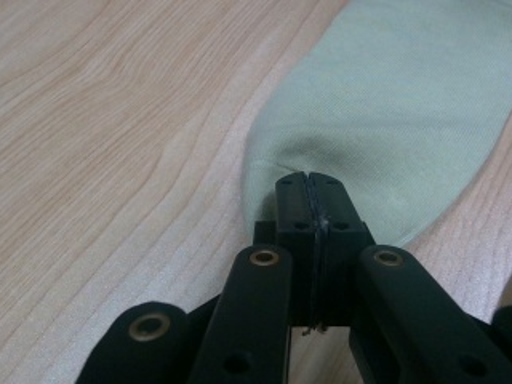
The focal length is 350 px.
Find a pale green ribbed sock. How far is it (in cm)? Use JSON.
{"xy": [383, 116], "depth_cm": 11.2}
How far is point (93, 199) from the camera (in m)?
0.126
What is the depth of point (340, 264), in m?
0.075
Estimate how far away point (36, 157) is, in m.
0.137
